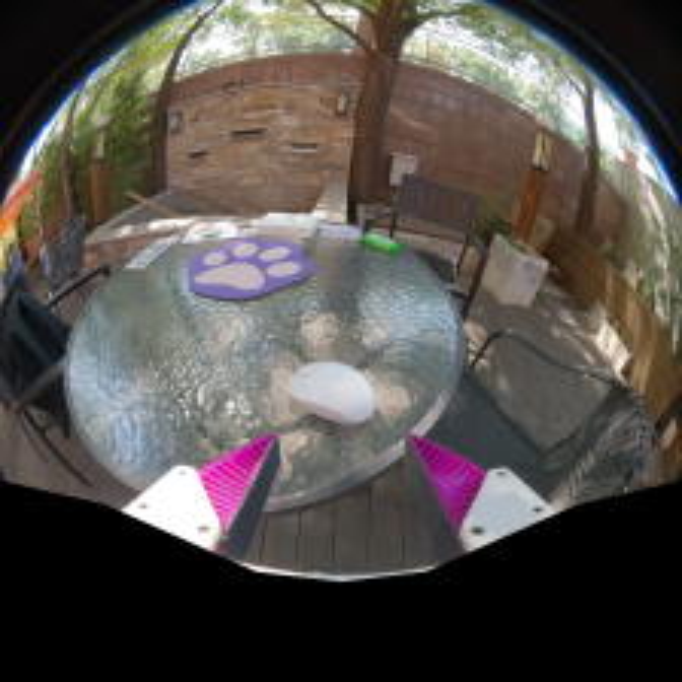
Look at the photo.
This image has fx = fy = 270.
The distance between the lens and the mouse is 266 mm.
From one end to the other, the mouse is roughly 90 mm.
